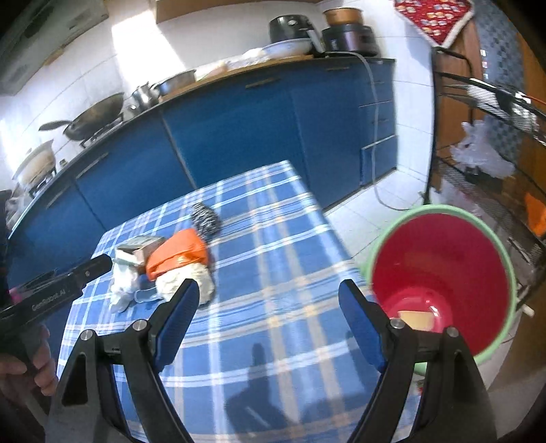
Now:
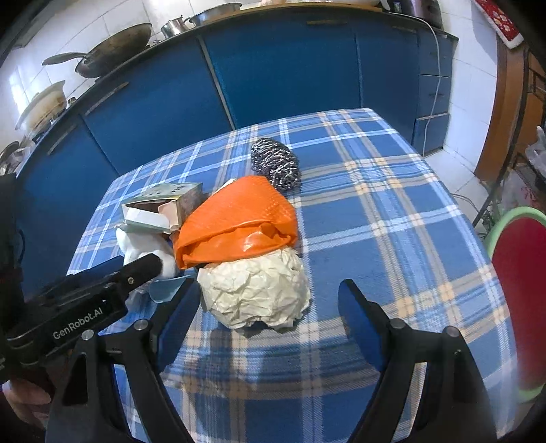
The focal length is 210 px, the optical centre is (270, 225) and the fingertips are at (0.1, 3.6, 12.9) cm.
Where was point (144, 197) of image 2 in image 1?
[127, 245]
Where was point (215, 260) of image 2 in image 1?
[164, 271]
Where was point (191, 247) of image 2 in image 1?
[154, 268]
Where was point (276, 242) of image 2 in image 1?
[190, 260]
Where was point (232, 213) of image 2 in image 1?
[173, 249]
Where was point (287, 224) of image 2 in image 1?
[198, 251]
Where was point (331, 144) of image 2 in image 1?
[246, 199]
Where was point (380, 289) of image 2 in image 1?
[254, 283]
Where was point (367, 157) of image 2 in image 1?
[267, 204]
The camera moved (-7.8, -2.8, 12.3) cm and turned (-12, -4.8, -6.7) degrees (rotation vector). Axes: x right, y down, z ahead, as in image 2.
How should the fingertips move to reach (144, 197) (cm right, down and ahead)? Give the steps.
In image 1: (127, 245)
Lens distortion: too large to triangulate
Depth ≈ 16.2 cm
Right of the camera ≈ -11.2 cm
Down from the camera ≈ -2.5 cm
From the fingertips = (right, down, depth) - fingertips = (-11.2, -2.5, 16.2) - (0.1, 3.6, 12.9) = (-11.3, -6.1, 3.3) cm
If I closed now, would that point be between the fingertips? no
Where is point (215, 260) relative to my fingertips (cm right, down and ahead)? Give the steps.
In image 1: (164, 271)
Lens distortion: too large to triangulate
Depth ≈ 11.8 cm
Right of the camera = (x - centre x) · depth / focal length = (215 - 270) · 11.8 / 210 = -3.1 cm
Down from the camera = (y - centre y) · depth / focal length = (260 - 225) · 11.8 / 210 = 2.0 cm
From the fingertips = (right, down, depth) - fingertips = (-3.1, 2.0, 11.8) - (0.1, 3.6, 12.9) = (-3.2, -1.6, -1.1) cm
If I closed now, would that point be between the fingertips? no
